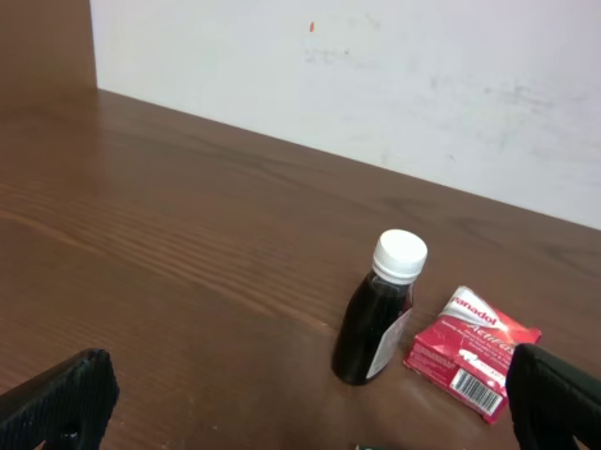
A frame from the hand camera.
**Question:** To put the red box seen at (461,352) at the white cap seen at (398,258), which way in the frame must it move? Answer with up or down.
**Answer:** Up.

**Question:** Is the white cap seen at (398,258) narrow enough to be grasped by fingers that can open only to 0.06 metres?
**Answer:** Yes.

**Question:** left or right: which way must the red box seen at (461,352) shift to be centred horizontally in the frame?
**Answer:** Left.

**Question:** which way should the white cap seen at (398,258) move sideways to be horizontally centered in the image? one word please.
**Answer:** Left.

